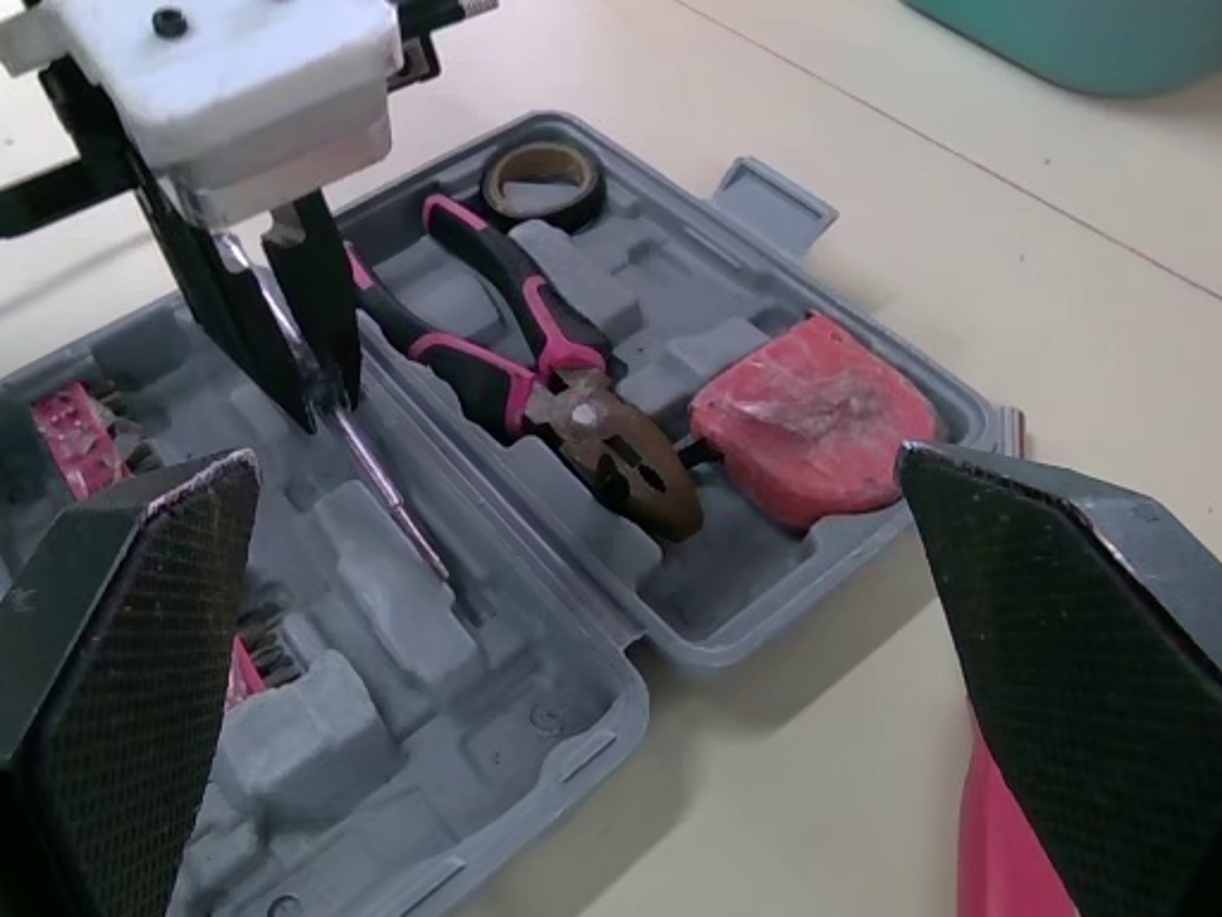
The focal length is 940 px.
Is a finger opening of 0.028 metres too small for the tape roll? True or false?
True.
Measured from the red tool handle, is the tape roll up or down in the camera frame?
up
